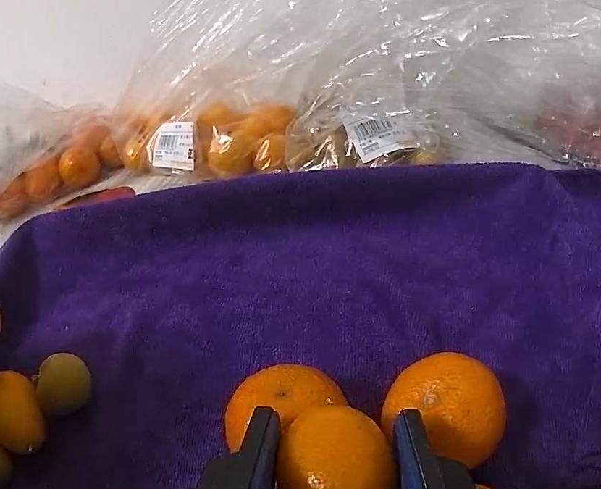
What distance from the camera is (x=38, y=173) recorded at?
366 millimetres

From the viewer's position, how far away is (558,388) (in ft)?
0.471

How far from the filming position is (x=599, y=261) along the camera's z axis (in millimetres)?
151

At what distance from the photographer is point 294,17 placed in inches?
11.86

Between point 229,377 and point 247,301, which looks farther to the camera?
point 247,301

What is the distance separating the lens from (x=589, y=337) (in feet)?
0.457

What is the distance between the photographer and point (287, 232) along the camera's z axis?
9.64 inches

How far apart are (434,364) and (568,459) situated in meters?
0.062

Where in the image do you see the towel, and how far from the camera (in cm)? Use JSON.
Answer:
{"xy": [329, 264], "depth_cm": 22.3}

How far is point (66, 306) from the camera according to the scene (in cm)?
23.7

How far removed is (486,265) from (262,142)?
181mm

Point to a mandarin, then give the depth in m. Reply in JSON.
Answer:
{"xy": [336, 474], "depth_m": 0.089}

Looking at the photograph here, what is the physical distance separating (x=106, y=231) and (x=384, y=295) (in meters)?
0.172

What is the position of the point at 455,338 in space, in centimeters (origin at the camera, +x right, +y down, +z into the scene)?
(6.3, 3.8, 17.1)

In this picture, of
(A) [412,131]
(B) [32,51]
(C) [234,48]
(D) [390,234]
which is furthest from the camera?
(B) [32,51]

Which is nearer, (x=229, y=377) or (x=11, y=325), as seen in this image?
(x=229, y=377)

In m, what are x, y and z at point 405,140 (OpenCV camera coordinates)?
(0.064, -0.066, 0.269)

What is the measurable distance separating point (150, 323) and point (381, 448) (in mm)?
149

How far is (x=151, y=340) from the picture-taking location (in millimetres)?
203
